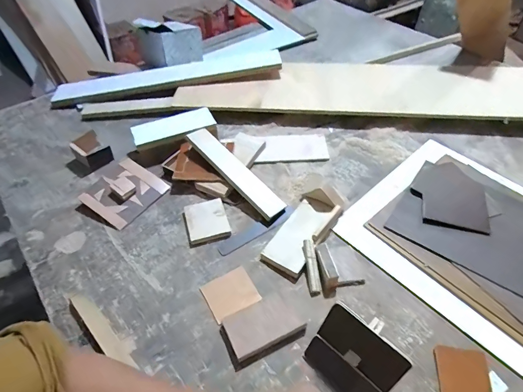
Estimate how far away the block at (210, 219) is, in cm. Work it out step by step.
Edge pixels: (186, 226), (227, 216)
True size ≈ 7.4 cm
Size in the image = √((227 - 186)² + (226 - 216)²) = 42 px
Focal length ≈ 340 px
Distance = focal length · true size / size in the image = 340 · 7.4 / 42 = 59.9 cm
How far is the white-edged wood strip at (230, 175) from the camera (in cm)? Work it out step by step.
Edge pixels: (193, 131), (277, 214)
True size ≈ 21.8 cm
Size in the image = √((277 - 193)² + (214 - 131)²) = 118 px
Distance = focal length · true size / size in the image = 340 · 21.8 / 118 = 62.8 cm
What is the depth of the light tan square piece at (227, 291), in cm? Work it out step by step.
Edge pixels: (208, 306), (252, 281)
True size ≈ 7.6 cm
Size in the image = √((252 - 208)² + (306 - 281)²) = 51 px
Distance = focal length · true size / size in the image = 340 · 7.6 / 51 = 50.7 cm
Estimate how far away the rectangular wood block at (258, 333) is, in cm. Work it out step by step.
Edge pixels: (231, 361), (305, 321)
True size ≈ 11.7 cm
Size in the image = √((305 - 231)² + (361 - 321)²) = 84 px
Distance = focal length · true size / size in the image = 340 · 11.7 / 84 = 47.4 cm
